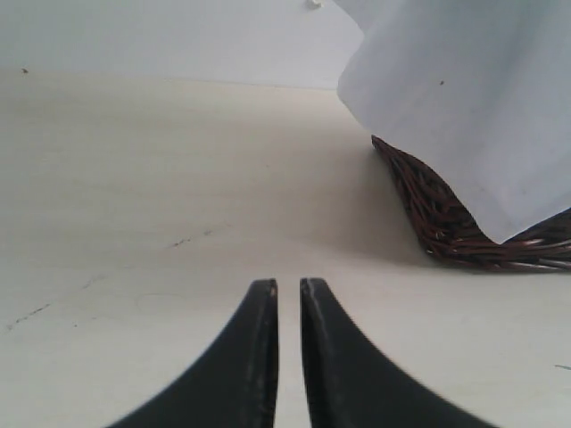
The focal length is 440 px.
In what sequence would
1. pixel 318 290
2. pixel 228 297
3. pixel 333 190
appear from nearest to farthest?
pixel 318 290
pixel 228 297
pixel 333 190

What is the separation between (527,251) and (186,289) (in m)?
0.284

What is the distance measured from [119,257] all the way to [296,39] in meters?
0.444

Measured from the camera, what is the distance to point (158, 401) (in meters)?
0.065

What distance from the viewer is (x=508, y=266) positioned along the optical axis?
373mm

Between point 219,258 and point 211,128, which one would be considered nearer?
point 219,258

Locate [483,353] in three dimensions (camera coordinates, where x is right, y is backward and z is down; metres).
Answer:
(0.132, -0.294, 0.106)

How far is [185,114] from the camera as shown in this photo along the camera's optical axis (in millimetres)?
569

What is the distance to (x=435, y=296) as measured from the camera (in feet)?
1.098

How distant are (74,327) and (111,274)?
50 millimetres

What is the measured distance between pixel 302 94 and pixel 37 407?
1.739 feet

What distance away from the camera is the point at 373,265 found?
1.180 ft

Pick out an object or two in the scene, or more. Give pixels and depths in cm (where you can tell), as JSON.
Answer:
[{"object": "basket", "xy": [436, 215], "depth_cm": 39.1}, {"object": "shirt", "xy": [464, 98]}]

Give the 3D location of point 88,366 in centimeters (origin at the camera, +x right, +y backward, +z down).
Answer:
(-11.7, -26.5, 10.3)

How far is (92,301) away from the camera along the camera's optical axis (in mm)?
306

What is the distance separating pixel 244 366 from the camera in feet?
0.247

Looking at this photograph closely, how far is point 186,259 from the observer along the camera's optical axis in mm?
349

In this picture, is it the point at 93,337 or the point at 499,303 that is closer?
the point at 93,337
